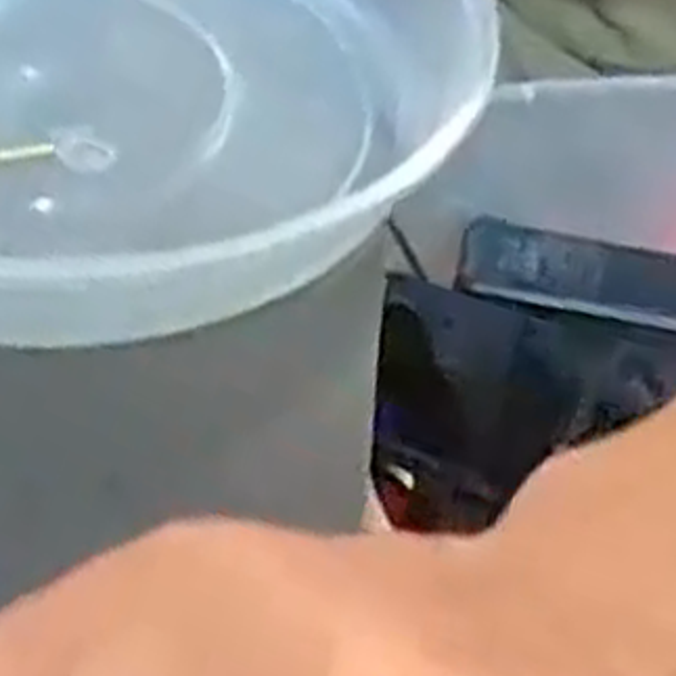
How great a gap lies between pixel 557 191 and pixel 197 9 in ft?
1.140

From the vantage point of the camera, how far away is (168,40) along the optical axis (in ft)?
1.427

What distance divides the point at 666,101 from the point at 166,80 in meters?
0.364

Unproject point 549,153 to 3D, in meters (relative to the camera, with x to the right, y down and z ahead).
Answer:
(0.100, -0.088, 0.746)

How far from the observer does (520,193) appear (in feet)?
2.496

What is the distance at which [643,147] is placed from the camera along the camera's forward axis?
741mm

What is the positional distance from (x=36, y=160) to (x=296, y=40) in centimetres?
9.3

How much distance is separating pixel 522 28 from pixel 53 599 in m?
0.707

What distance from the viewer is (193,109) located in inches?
16.44

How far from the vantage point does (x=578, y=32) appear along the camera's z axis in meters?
0.855

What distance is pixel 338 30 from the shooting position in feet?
1.445

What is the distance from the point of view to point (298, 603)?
0.150 m

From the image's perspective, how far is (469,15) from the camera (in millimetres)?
410

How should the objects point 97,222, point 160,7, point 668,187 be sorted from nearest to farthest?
point 97,222, point 160,7, point 668,187

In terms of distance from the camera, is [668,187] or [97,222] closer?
[97,222]

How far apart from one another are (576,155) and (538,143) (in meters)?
0.020

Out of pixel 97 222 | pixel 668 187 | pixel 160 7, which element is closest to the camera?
pixel 97 222

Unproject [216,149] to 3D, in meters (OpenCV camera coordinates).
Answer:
(-0.032, -0.049, 0.408)

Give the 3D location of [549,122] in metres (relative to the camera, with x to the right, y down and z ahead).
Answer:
(0.099, -0.101, 0.734)

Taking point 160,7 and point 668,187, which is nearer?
point 160,7

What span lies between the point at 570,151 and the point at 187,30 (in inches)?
13.47

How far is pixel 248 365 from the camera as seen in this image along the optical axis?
0.383 m
